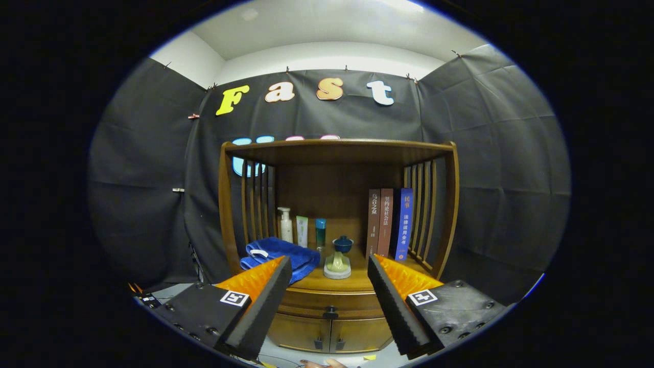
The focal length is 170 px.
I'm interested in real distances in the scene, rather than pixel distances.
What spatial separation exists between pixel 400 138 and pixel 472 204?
0.69 metres

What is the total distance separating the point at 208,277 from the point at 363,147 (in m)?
1.63

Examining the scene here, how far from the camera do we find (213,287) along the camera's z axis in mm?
62

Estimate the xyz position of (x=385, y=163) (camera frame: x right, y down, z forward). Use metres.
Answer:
(0.208, -0.118, 0.604)

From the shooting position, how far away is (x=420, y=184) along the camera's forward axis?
491 millimetres

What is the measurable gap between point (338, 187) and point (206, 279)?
145.1 centimetres

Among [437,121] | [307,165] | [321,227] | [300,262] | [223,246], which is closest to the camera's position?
[300,262]

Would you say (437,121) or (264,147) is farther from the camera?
(437,121)

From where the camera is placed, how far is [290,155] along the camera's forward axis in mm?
441

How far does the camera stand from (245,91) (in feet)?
3.46

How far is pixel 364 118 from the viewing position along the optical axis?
3.407ft

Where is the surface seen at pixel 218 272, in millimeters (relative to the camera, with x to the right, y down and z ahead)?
(-948, 793, 1006)

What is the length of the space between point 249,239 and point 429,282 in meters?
0.49

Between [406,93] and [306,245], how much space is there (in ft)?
4.82

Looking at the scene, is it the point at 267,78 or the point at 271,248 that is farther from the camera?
the point at 267,78

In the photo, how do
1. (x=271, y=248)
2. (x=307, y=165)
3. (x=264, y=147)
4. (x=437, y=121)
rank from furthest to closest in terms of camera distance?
(x=437, y=121), (x=307, y=165), (x=271, y=248), (x=264, y=147)

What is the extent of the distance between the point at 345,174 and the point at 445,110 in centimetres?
95.2

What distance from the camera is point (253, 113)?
3.404 feet

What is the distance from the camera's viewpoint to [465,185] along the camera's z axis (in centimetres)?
69.4

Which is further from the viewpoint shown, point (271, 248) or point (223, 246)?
point (223, 246)

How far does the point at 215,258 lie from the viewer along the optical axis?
102.1 cm

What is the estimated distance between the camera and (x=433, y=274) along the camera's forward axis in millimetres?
313

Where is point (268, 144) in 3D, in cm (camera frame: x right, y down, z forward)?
(-13.4, -11.5, 33.0)
